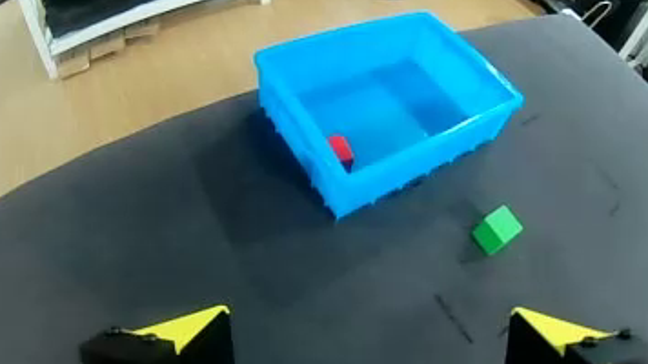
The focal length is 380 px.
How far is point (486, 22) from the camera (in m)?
2.04
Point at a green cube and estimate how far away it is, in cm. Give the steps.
Position in the image: (499, 228)
Endpoints: (479, 244), (514, 215)
Apparent size = sqrt((514 - 479)**2 + (244 - 215)**2) = 45 px
Actual size ~ 4.2 cm
Depth = focal length * actual size / apparent size = 380 * 4.2 / 45 = 35.5 cm
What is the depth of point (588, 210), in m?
0.40
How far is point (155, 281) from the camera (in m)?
0.27
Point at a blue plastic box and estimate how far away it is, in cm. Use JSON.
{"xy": [397, 84], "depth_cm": 44.6}
